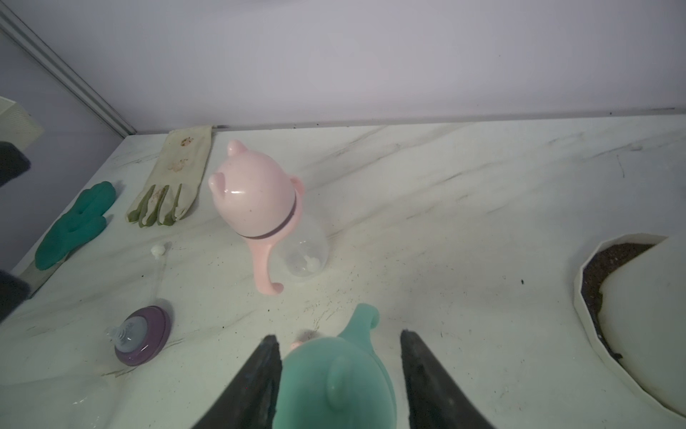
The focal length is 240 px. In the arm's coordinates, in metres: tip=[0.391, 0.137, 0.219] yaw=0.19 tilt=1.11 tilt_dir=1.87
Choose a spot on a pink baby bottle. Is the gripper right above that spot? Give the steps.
Pink baby bottle: at (255, 194)
Where the gripper would land: (379, 381)
Gap right in the picture ≈ -0.075 m
Gap up in the picture ≈ 0.107 m
Picture right, in the arm's axes = (cos(yaw), sin(yaw)) = (cos(0.19), sin(0.19)) = (0.982, 0.189)
Picture up, in the arm's axes = (-sin(yaw), cos(yaw)) = (-0.189, 0.982)
Move = gap right × picture right + gap up × picture up = -0.075 × (0.982, 0.189) + 0.107 × (-0.189, 0.982) = (-0.094, 0.091) m
Target = tip + move = (0.391, 0.137) + (-0.094, 0.091) = (0.297, 0.228) m
Distance to move = √((-0.094)² + 0.091²) = 0.131 m
Lined up (within 0.02 m)? 0.131 ≥ 0.02, so no
